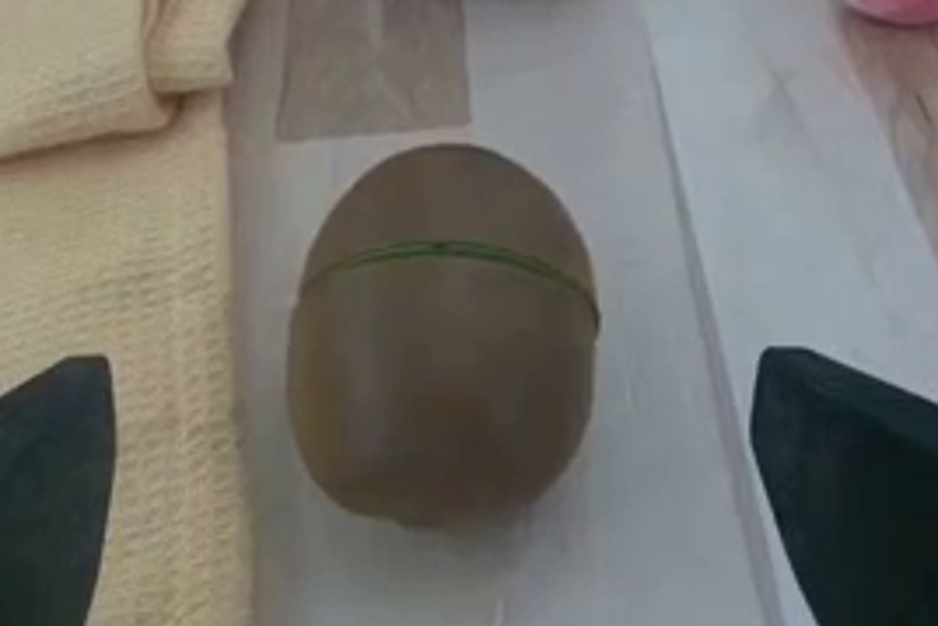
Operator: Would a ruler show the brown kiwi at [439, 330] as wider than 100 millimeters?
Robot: no
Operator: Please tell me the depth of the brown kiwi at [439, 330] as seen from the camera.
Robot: about 0.173 meters
